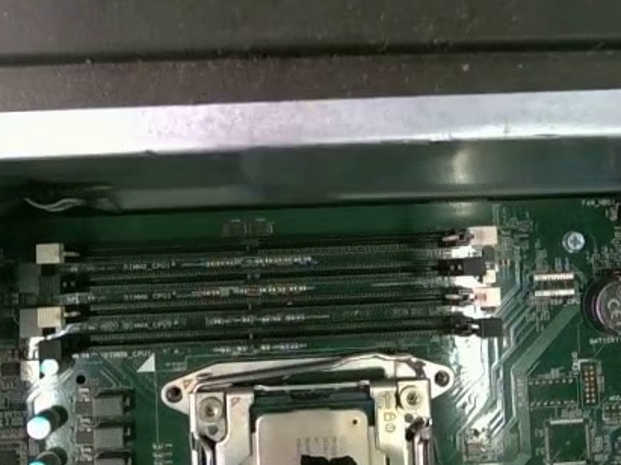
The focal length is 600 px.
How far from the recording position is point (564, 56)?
68 mm

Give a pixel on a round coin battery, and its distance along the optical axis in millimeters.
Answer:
(617, 307), 215 millimeters

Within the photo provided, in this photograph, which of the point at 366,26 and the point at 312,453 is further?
the point at 312,453

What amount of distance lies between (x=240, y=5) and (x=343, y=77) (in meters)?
0.013

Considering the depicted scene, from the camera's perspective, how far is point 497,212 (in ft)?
0.723

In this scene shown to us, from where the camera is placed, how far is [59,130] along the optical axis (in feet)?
0.206

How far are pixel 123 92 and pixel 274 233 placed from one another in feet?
0.489

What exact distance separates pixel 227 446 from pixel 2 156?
0.159 meters

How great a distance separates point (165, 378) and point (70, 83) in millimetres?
160

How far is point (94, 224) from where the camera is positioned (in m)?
0.207

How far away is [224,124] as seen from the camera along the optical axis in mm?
64

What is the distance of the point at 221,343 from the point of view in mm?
208

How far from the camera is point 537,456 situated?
21.5cm

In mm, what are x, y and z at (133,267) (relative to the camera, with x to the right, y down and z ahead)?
(-61, 12, 206)

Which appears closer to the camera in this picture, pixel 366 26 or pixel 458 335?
pixel 366 26

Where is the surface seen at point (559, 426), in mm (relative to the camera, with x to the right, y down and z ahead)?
(90, 70, 217)

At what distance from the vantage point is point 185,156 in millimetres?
66
